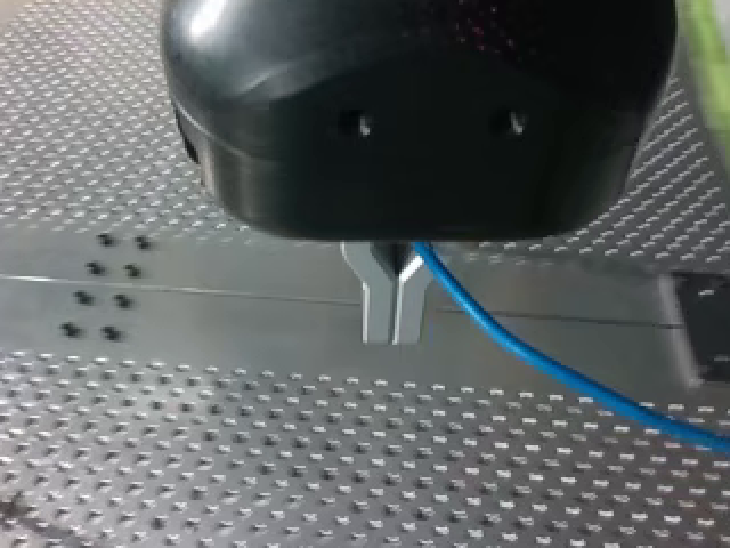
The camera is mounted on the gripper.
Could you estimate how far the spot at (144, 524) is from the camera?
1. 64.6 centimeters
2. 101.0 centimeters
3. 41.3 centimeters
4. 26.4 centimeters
3
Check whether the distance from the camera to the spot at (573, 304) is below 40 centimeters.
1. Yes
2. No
2
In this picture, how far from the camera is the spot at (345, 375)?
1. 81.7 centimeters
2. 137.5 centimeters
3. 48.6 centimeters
3
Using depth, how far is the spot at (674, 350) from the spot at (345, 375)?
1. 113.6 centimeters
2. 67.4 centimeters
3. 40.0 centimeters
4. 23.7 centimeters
4
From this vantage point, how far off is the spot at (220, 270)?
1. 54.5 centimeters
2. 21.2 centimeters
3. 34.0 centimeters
1
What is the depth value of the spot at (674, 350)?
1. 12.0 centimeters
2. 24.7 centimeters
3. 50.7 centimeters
3
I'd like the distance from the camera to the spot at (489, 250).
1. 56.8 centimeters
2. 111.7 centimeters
1
